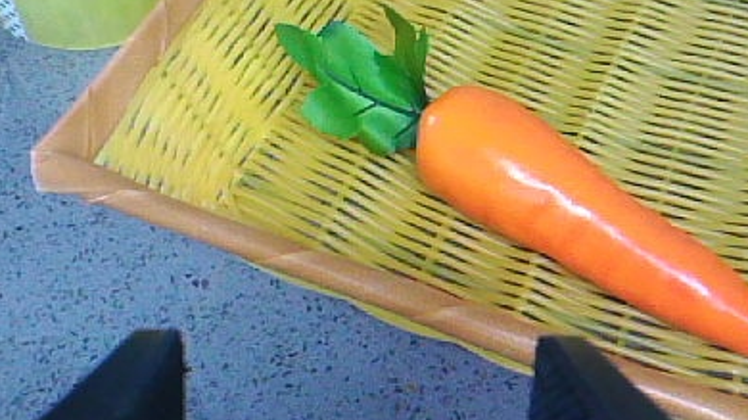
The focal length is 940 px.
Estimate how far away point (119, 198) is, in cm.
26.0
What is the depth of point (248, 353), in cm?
31.5
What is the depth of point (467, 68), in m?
0.38
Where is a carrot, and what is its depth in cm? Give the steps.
Pixel: (493, 160)
Endpoints: (512, 238), (569, 143)
Size in the image = sqrt((569 - 512)^2 + (238 - 143)^2) = 111 px
Physical size ≈ 3.7 cm
Distance from the camera = focal length * physical size / size in the image = 940 * 3.7 / 111 = 31.3 cm
